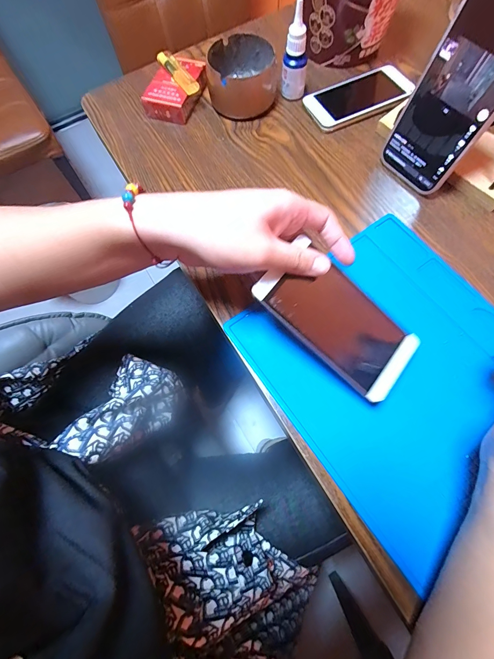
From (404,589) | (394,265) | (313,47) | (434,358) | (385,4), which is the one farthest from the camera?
(313,47)

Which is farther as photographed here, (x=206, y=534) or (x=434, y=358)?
(x=206, y=534)

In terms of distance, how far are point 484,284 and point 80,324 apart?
2.072ft

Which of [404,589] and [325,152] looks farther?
[325,152]

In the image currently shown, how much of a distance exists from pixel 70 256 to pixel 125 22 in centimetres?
98.0

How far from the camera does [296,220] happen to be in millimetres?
238

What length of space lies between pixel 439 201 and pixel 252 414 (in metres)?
0.806

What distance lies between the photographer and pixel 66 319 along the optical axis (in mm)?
581

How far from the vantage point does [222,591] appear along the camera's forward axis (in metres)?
0.343

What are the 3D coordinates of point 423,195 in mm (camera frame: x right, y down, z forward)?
(203, -153, 355)

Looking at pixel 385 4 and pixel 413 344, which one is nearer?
pixel 413 344

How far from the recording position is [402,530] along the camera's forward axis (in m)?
0.245

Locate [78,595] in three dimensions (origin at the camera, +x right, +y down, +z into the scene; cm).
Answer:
(-11.5, 18.1, 20.6)

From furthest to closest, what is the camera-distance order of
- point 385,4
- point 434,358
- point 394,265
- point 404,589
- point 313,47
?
point 313,47, point 385,4, point 394,265, point 434,358, point 404,589

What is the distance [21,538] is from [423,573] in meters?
0.292

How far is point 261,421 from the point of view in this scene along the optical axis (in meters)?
0.994

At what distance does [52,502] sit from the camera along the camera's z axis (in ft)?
0.799

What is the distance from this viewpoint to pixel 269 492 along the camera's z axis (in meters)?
0.455

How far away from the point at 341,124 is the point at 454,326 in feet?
0.933

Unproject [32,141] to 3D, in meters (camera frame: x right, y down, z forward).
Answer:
(-0.615, -0.538, 0.898)

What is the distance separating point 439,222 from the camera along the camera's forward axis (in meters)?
0.345

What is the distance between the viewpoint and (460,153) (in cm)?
30.9

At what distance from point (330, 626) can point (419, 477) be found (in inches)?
32.87
